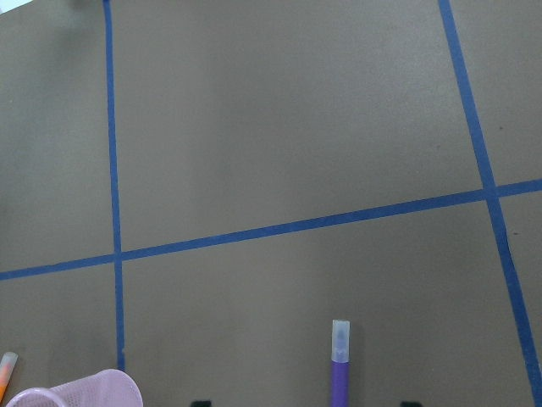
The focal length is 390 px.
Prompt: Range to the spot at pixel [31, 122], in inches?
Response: approx. 21.1 in

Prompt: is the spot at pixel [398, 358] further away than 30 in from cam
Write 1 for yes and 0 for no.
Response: 0

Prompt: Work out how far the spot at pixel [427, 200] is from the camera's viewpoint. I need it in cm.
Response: approx. 36.3 cm

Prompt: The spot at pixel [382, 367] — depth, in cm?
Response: approx. 35.0 cm

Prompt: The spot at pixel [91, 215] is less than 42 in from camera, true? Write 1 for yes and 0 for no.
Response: 1

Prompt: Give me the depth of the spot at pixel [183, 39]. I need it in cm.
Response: approx. 48.0 cm

